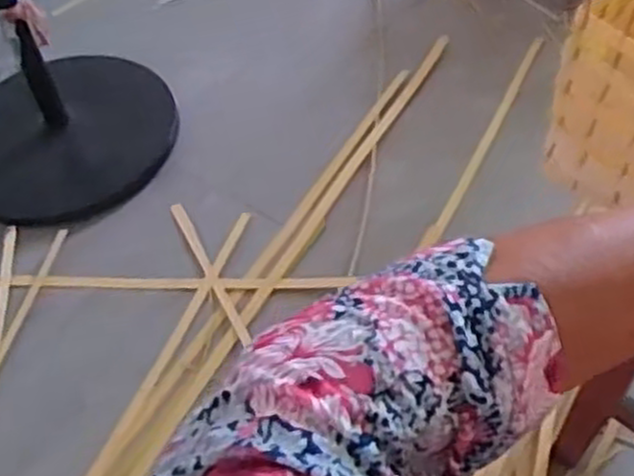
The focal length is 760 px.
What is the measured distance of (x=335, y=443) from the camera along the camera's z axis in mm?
236

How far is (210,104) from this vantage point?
1.315 metres

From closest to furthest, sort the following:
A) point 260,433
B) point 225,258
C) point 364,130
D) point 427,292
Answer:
point 260,433 < point 427,292 < point 225,258 < point 364,130

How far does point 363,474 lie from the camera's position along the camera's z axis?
0.236 metres

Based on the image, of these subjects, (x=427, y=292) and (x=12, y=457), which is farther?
(x=12, y=457)

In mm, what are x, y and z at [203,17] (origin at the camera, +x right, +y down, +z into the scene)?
(-225, -437, 1496)

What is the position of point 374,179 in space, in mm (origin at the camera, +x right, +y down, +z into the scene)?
(93, -93, 1218)

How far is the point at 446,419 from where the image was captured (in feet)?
0.835

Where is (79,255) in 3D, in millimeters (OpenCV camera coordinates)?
(-351, 25, 1156)

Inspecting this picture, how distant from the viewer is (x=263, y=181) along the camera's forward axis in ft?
3.938

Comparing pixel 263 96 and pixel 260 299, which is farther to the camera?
pixel 263 96

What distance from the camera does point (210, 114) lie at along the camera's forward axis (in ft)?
4.250

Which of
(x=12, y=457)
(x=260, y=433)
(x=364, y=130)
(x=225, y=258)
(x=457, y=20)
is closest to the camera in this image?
(x=260, y=433)

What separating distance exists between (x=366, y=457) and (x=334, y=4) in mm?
1366

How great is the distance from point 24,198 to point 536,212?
0.784 m

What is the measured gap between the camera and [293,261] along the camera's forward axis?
3.679ft

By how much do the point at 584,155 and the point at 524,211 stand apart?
0.382 metres

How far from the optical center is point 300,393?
243mm

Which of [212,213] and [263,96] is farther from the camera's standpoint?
[263,96]

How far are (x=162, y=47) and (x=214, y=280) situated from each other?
54.1cm

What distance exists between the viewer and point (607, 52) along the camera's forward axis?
55.3 centimetres

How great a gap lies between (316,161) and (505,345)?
0.993 m

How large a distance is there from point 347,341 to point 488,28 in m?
1.271
